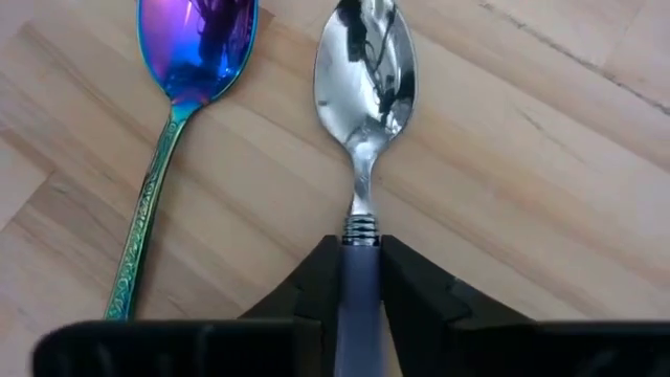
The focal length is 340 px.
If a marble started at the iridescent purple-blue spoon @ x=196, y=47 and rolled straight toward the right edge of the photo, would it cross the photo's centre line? yes
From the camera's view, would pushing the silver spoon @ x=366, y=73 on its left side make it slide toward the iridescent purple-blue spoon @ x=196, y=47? no
